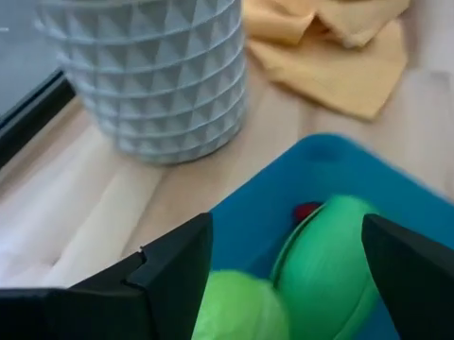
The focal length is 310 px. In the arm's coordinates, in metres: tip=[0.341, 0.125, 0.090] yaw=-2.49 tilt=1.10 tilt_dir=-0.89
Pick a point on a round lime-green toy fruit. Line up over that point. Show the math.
Round lime-green toy fruit: pixel (242, 312)
Where the gripper would land: (287, 307)
Gap right in the image ≈ -0.023 m
Gap up in the image ≈ -0.009 m
Image right, in the arm's axes = (cos(yaw), sin(yaw)) = (cos(-2.49), sin(-2.49)) = (-0.795, -0.606)
Image up, in the arm's axes = (-sin(yaw), cos(yaw)) = (0.606, -0.795)
Move = gap right · image right + gap up · image up = -0.023 · (-0.795, -0.606) + (-0.009) · (0.606, -0.795) = (0.013, 0.021) m
Goal = tip + move = (0.341, 0.125) + (0.013, 0.021) = (0.354, 0.146) m
Distance to move = √(0.013² + 0.021²) = 0.025 m
Lined up to begin with (within 0.02 m)? 0.025 ≥ 0.02, so no
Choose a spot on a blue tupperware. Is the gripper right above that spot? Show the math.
Blue tupperware: pixel (326, 166)
Where the gripper would land: (287, 307)
Gap right in the image ≈ 0.034 m
Gap up in the image ≈ 0.097 m
Image right, in the arm's axes = (cos(yaw), sin(yaw)) = (cos(-2.49), sin(-2.49)) = (-0.795, -0.606)
Image up, in the arm's axes = (-sin(yaw), cos(yaw)) = (0.606, -0.795)
Move = gap right · image right + gap up · image up = 0.034 · (-0.795, -0.606) + 0.097 · (0.606, -0.795) = (0.032, -0.098) m
Goal = tip + move = (0.341, 0.125) + (0.032, -0.098) = (0.373, 0.027) m
Distance to move = √(0.032² + (-0.098)²) = 0.103 m
Lined up (within 0.02 m)? 0.103 ≥ 0.02, so no
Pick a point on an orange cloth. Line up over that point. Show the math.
Orange cloth: pixel (326, 42)
Where the gripper would land: (287, 307)
Gap right in the image ≈ 0.065 m
Gap up in the image ≈ 0.309 m
Image right, in the arm's axes = (cos(yaw), sin(yaw)) = (cos(-2.49), sin(-2.49)) = (-0.795, -0.606)
Image up, in the arm's axes = (-sin(yaw), cos(yaw)) = (0.606, -0.795)
Move = gap right · image right + gap up · image up = 0.065 · (-0.795, -0.606) + 0.309 · (0.606, -0.795) = (0.136, -0.285) m
Goal = tip + move = (0.341, 0.125) + (0.136, -0.285) = (0.477, -0.160) m
Distance to move = √(0.136² + (-0.285)²) = 0.316 m
Lined up to begin with (within 0.02 m)? 0.316 ≥ 0.02, so no
